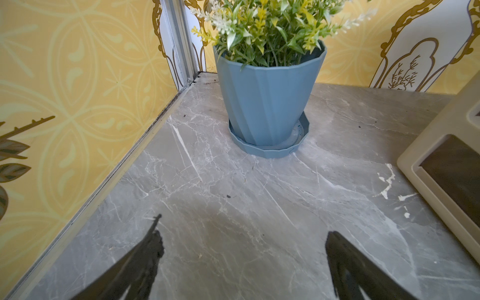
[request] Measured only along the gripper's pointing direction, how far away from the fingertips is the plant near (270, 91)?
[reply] Still 118 mm.
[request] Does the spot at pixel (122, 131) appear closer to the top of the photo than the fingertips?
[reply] Yes.
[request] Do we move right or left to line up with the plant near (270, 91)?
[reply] For the plant near (270, 91), it's right.
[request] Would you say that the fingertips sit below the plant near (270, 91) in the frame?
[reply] Yes.
